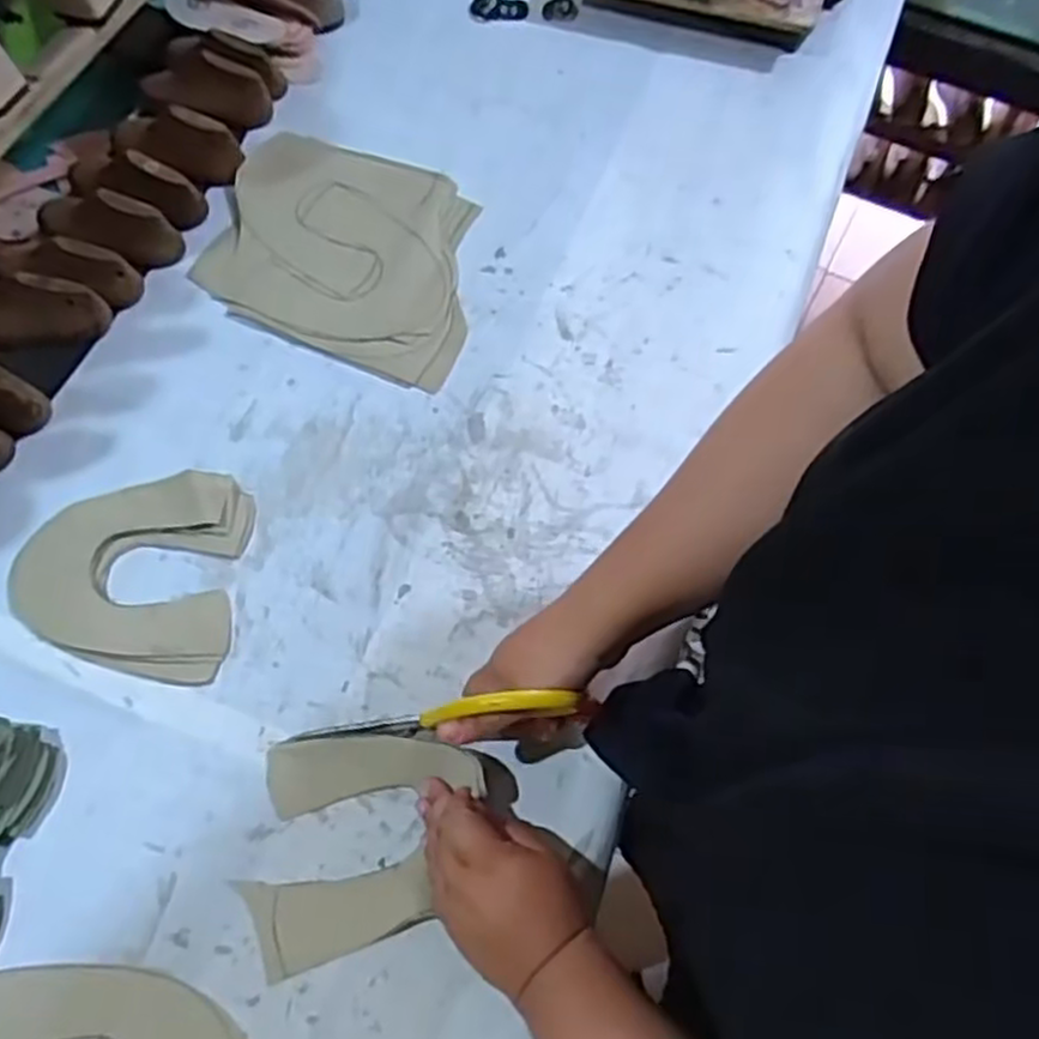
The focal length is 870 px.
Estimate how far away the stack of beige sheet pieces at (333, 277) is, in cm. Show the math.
Endpoints: (201, 252), (458, 358)
True span: about 25.3 cm
Span in the image = sqrt((458 - 201)^2 + (358 - 252)^2) = 278 px
Depth = focal length * true span / span in the image = 870 * 25.3 / 278 = 79.2 cm
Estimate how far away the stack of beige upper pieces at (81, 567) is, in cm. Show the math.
Endpoints: (15, 557), (242, 555)
True span: about 17.5 cm
Span in the image = sqrt((242 - 15)^2 + (557 - 555)^2) = 227 px
Depth = focal length * true span / span in the image = 870 * 17.5 / 227 = 67.1 cm
